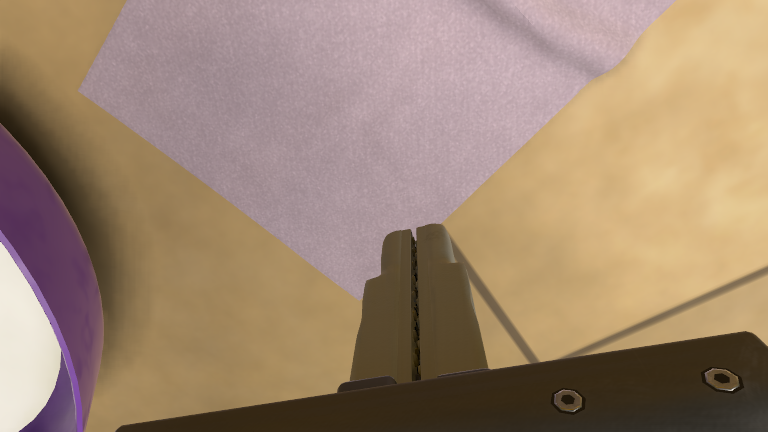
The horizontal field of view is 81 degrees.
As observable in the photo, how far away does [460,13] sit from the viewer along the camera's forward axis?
11.88 inches

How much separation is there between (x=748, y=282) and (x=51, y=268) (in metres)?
0.52

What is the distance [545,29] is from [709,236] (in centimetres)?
22.1

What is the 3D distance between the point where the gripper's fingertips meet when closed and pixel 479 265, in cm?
23.4

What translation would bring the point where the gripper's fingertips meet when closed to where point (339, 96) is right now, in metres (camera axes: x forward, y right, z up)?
(0.165, -0.046, 0.100)

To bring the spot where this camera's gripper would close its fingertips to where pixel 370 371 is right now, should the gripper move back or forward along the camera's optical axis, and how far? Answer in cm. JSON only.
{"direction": "back", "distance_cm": 6.5}

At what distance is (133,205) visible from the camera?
379 millimetres

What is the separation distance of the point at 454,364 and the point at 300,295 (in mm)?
330

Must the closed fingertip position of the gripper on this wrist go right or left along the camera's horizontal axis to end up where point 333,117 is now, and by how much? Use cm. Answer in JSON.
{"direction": "left", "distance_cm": 5.1}

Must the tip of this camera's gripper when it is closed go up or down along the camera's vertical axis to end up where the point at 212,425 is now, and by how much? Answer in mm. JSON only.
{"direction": "down", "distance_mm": 24}

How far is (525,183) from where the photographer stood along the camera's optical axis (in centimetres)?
35.2

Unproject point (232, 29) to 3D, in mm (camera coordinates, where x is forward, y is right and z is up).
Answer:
(314, -106, 131)

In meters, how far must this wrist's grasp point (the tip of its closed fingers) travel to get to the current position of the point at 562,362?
0.09

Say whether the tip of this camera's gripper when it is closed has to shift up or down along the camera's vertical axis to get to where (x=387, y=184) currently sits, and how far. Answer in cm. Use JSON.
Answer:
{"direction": "up", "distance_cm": 3.8}

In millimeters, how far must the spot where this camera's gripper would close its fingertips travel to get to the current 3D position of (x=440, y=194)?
199

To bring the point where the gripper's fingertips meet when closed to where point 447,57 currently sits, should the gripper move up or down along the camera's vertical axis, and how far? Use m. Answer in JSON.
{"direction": "up", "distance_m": 0.124}

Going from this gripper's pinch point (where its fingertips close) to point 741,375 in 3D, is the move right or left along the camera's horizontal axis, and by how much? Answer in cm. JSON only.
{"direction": "right", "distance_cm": 3.7}

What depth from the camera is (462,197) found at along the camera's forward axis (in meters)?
0.36

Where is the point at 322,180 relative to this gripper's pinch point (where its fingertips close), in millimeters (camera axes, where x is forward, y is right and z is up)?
(195, -62, 41)

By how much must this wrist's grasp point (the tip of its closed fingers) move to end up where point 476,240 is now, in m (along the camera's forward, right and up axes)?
(0.211, 0.064, -0.008)
